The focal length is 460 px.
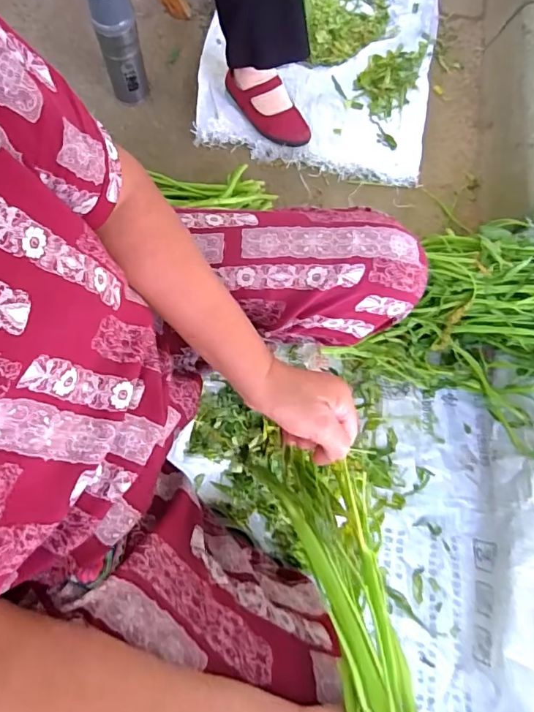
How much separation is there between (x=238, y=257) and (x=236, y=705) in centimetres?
31.9

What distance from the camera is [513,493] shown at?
2.667 ft

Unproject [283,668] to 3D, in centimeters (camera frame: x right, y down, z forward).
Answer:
(0.3, 20.7, 39.6)

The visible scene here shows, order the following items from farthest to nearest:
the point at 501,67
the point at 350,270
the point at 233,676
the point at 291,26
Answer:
the point at 501,67 → the point at 291,26 → the point at 350,270 → the point at 233,676

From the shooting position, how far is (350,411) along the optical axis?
0.434 meters

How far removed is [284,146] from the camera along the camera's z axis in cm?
89.0

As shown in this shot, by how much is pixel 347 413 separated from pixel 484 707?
24.37 inches

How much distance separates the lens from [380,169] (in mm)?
928

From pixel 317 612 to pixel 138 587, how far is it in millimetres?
157

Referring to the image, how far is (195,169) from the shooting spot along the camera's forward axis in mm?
886

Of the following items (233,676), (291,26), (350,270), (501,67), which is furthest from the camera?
(501,67)

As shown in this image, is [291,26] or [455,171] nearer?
[291,26]

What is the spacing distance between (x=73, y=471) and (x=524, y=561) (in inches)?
27.12

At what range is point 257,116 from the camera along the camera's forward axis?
2.818ft

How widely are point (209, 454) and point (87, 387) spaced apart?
1.678ft

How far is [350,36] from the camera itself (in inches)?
36.74

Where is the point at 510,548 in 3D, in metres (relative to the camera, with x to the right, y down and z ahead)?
(0.330, 0.242, 0.798)

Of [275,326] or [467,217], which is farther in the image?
[467,217]

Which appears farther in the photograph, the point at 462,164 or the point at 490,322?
the point at 462,164

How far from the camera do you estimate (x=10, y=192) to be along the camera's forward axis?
208 millimetres

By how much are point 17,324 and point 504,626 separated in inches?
31.82

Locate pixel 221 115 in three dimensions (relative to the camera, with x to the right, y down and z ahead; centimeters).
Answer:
(-9.7, -51.0, 85.3)

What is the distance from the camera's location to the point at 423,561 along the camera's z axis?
88.3 centimetres
